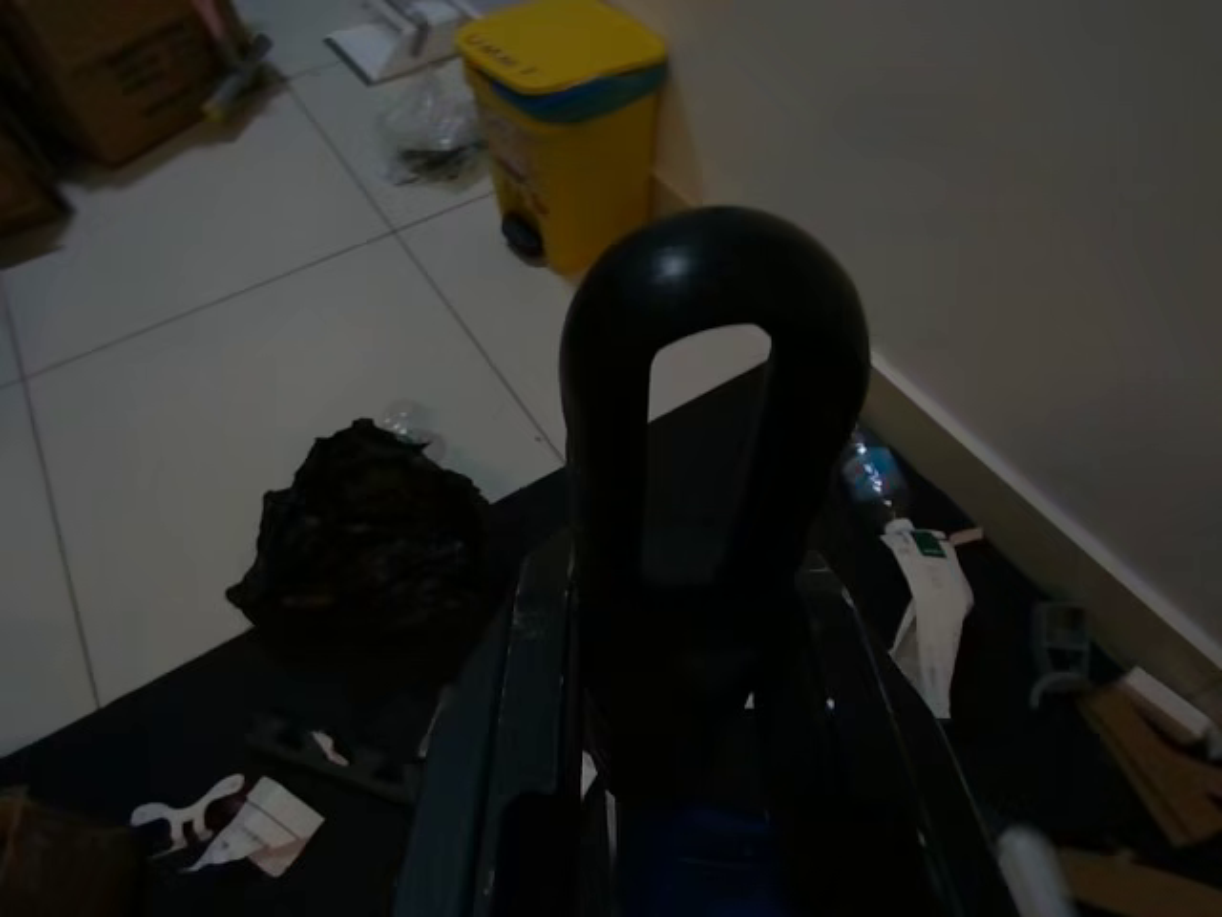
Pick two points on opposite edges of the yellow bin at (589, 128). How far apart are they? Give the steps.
True size ≈ 20.9 cm
Opposite edges: (492, 152), (655, 112)
Size in pixels = √((655 - 492)² + (152 - 112)²) = 168 px
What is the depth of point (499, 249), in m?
1.048
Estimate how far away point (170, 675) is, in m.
0.716
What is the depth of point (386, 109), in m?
1.103
